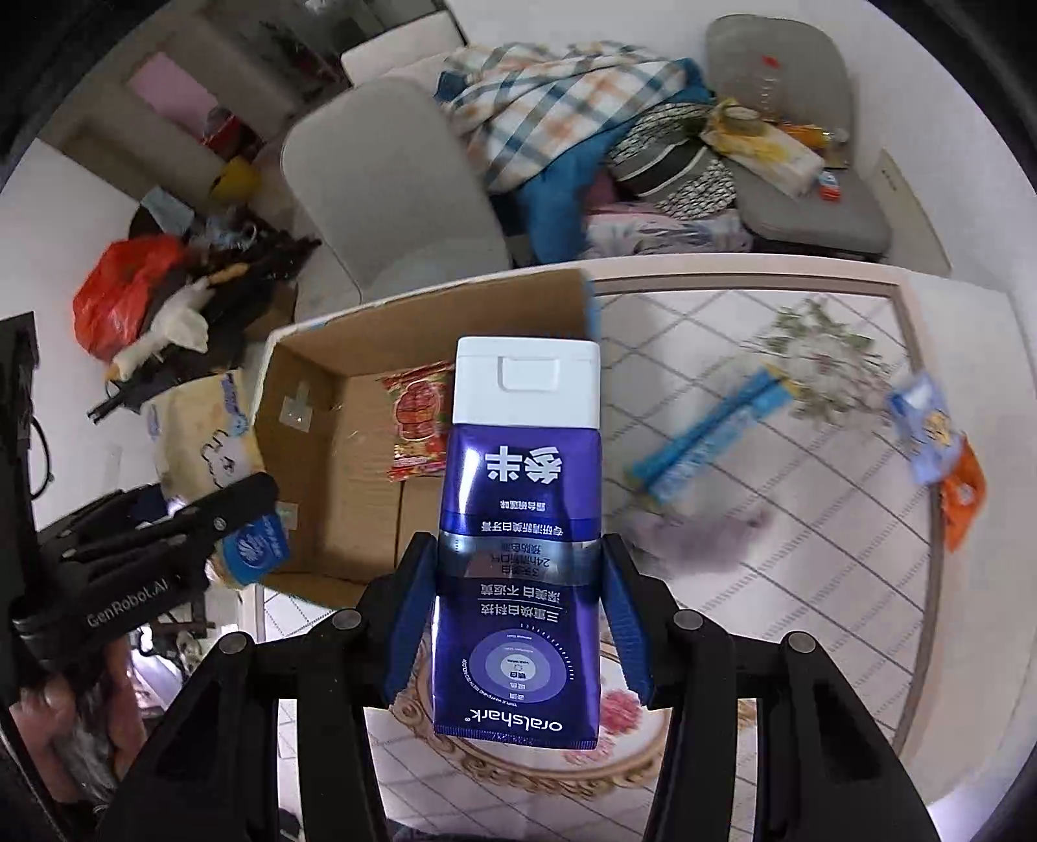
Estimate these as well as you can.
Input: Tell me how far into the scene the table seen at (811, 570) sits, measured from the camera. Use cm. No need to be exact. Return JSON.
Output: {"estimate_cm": 26}
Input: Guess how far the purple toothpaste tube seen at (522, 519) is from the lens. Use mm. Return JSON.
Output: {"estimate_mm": 108}
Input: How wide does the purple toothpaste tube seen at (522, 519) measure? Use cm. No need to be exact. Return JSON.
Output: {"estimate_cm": 5}
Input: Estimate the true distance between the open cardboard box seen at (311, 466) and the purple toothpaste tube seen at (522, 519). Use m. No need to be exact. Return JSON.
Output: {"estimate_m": 0.38}
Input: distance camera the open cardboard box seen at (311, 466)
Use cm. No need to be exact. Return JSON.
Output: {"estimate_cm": 41}
